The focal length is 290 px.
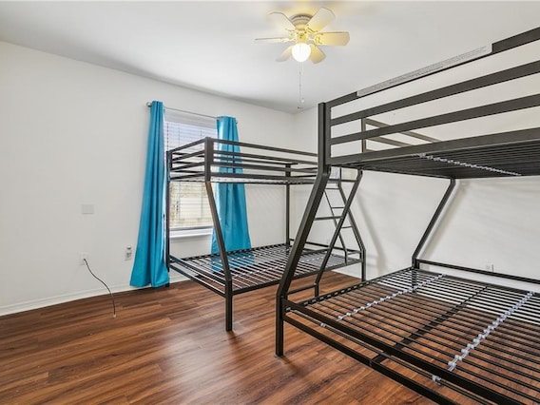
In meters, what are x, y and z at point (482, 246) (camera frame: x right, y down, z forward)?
(2.02, 0.42, 2.69)

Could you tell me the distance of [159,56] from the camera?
280cm

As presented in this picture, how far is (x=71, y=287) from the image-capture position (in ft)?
9.49

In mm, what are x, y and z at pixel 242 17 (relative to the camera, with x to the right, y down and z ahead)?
(-207, -1421, 2200)

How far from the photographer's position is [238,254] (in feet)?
12.3

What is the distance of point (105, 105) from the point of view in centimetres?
308

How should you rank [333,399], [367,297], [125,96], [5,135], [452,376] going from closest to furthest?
[452,376] → [333,399] → [367,297] → [5,135] → [125,96]

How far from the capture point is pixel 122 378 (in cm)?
168

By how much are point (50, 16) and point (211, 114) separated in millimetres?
1857

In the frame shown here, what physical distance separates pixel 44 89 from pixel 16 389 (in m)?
2.53

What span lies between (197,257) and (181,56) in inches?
87.3

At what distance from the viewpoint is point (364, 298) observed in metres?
2.09

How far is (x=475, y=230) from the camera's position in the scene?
273 cm

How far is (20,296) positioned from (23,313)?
17 cm

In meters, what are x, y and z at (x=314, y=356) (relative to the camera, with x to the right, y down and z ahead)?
(0.29, 1.02, 1.88)

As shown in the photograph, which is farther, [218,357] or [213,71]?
[213,71]

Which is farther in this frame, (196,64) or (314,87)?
(314,87)

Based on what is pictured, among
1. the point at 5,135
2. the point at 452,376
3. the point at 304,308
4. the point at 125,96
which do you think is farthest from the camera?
the point at 125,96

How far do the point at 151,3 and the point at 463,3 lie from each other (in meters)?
2.21

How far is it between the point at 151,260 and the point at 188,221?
2.34ft

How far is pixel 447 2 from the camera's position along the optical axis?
2.00 meters

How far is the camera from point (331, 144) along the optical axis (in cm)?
165
